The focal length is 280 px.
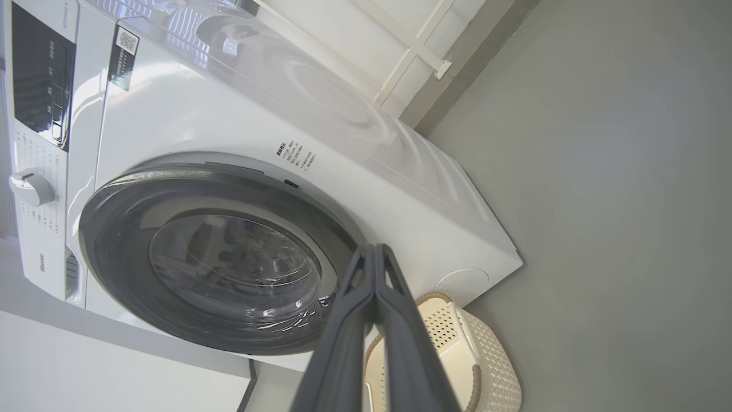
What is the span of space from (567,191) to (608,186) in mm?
66

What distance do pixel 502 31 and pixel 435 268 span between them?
89.1 centimetres

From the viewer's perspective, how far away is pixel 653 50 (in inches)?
19.03

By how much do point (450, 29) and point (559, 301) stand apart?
1053 millimetres

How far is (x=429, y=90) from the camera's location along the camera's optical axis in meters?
1.092

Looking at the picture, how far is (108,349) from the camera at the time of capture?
124.8cm

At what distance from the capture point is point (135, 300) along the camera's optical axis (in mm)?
470

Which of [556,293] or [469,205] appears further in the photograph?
[469,205]

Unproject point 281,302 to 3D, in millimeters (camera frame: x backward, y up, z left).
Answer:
(-543, -190, 166)

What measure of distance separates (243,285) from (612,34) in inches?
36.73

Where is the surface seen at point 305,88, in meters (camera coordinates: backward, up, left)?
(-0.453, 0.190, 0.100)

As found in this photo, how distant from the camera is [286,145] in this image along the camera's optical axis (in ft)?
1.162

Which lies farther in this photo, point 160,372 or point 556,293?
point 160,372

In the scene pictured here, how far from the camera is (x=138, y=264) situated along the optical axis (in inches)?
17.29

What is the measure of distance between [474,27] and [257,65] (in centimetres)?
96.9

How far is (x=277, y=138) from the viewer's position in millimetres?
349

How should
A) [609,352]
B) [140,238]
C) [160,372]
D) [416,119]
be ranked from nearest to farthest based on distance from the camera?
1. [609,352]
2. [140,238]
3. [416,119]
4. [160,372]

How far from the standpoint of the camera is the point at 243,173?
339 millimetres

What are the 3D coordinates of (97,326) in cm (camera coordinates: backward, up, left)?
(-121.0, -55.1, 123.1)

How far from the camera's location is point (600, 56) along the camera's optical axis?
1.921ft

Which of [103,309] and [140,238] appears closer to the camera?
[140,238]

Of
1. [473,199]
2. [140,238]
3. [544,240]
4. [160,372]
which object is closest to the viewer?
[140,238]
